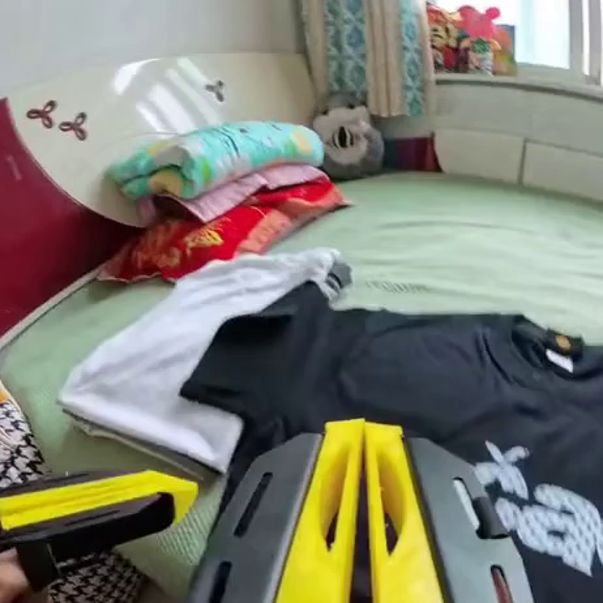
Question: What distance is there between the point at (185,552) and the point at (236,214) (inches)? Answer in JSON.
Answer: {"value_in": 30}

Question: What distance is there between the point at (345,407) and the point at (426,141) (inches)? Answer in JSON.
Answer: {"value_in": 59}

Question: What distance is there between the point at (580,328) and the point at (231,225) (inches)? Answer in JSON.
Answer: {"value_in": 29}

